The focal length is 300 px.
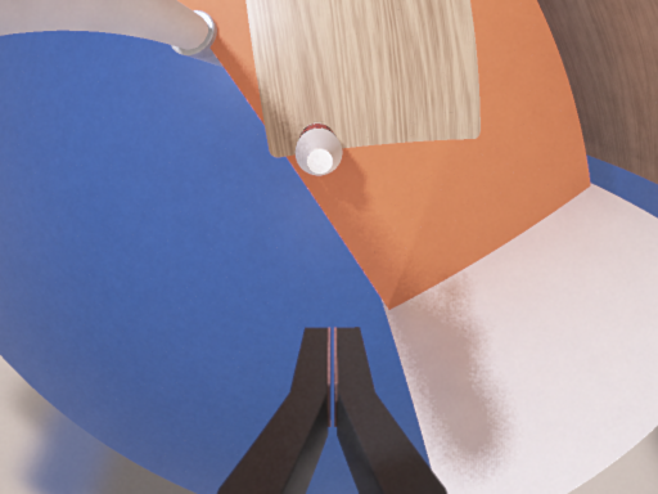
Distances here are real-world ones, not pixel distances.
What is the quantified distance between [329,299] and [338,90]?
3.936 feet

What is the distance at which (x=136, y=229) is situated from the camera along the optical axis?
1316mm

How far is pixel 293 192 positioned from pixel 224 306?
74.7 cm

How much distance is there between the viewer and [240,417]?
208.2 cm

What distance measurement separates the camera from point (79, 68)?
90.9 centimetres

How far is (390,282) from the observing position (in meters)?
0.69

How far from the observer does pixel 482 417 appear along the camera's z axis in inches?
15.46

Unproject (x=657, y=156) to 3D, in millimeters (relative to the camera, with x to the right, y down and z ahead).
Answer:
(828, -229, 409)

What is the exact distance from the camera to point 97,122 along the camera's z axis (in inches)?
41.36

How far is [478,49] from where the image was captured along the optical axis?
45.6cm

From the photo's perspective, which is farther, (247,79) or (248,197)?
(248,197)

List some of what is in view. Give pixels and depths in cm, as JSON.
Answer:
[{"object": "bottle", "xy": [318, 156], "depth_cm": 34.8}]

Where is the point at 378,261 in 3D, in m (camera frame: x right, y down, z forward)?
(0.110, 0.033, 0.664)

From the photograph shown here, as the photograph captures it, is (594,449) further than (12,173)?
No

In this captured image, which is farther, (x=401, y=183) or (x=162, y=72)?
(x=162, y=72)

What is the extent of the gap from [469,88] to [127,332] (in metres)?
2.15

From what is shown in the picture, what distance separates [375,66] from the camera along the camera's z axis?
0.48m

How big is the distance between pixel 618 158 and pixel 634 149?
0.08 metres
